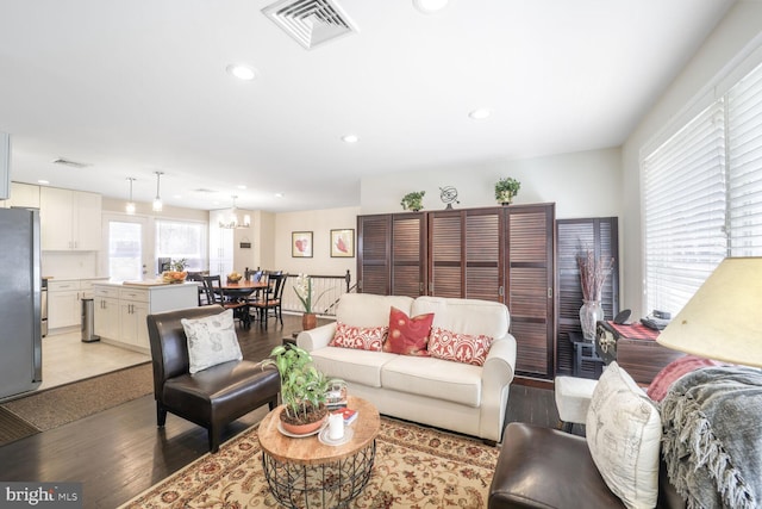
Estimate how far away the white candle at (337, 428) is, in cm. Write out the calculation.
Edges: (335, 412), (336, 440)
Real span ≈ 14.2 cm
Apparent span = √((336 − 335)² + (440 − 412)²) = 28 px
Focal length ≈ 320 px
Depth = focal length × real span / apparent span = 320 × 14.2 / 28 = 162.3 cm
